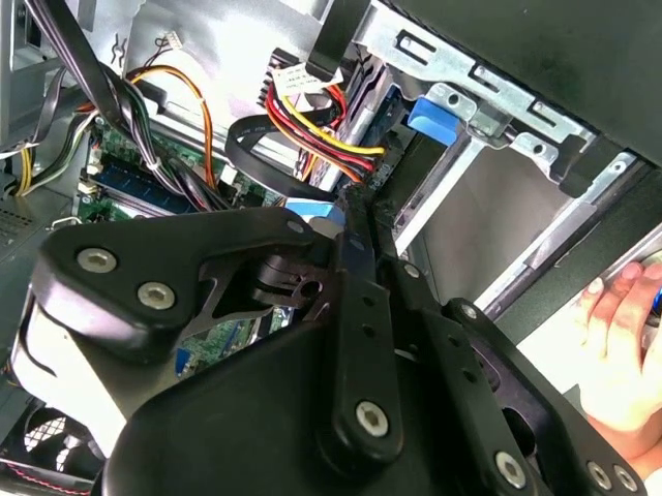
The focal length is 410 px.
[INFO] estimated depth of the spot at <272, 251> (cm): 10.3
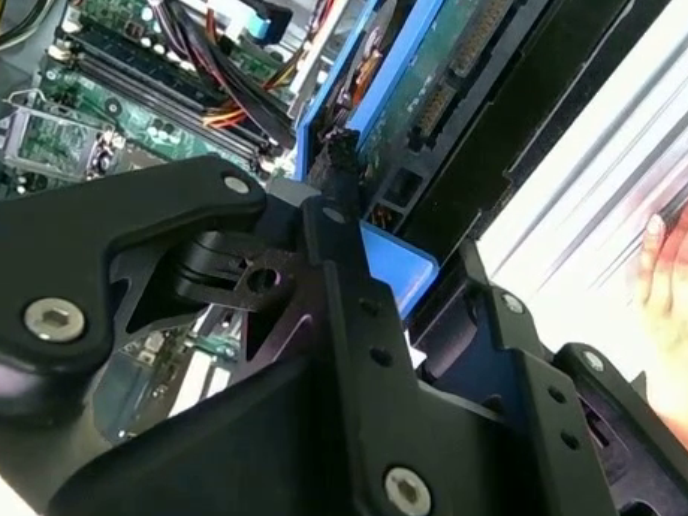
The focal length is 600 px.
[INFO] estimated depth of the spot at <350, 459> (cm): 6.5
